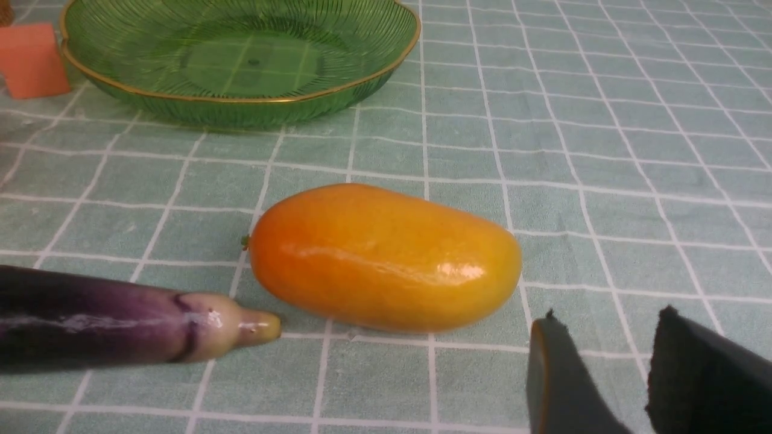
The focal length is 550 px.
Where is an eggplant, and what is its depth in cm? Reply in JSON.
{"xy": [81, 321], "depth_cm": 18.5}
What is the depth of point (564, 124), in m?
0.393
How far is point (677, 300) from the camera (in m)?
0.278
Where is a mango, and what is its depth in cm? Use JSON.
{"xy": [389, 263], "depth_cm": 21.1}
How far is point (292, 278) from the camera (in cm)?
21.6
